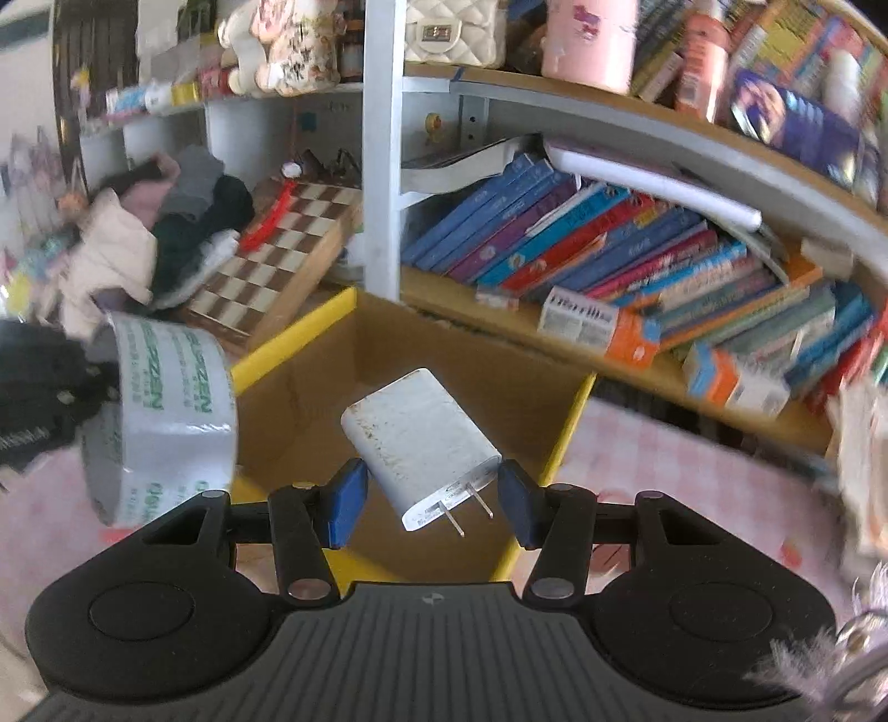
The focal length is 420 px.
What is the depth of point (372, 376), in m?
0.446
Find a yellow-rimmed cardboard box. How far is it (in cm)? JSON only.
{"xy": [294, 387], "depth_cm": 36.1}
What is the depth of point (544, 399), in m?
0.340
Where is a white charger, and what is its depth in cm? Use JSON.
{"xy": [427, 455], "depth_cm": 13.6}
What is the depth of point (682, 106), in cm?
27.9
